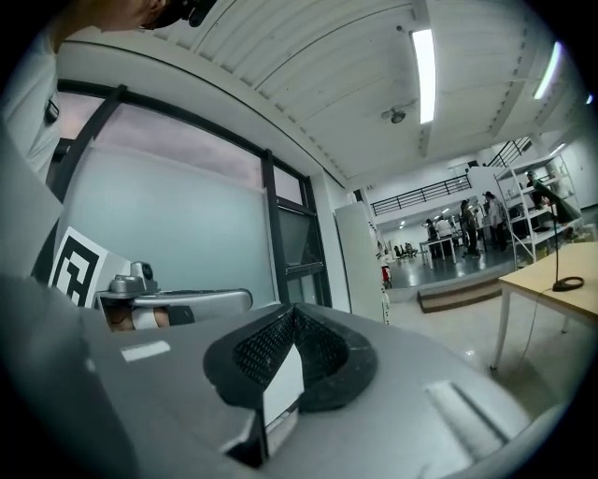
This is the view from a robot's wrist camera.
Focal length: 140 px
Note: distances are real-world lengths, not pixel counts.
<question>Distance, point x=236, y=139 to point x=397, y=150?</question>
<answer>2.67 m</answer>
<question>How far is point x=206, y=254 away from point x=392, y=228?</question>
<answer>8.91 m</answer>
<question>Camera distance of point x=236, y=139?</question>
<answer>1.27 m</answer>
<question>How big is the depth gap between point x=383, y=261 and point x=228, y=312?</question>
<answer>2.88 m</answer>
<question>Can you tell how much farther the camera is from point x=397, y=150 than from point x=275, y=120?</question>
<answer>0.79 m</answer>
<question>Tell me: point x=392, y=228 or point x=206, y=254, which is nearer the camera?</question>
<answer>Point x=206, y=254</answer>
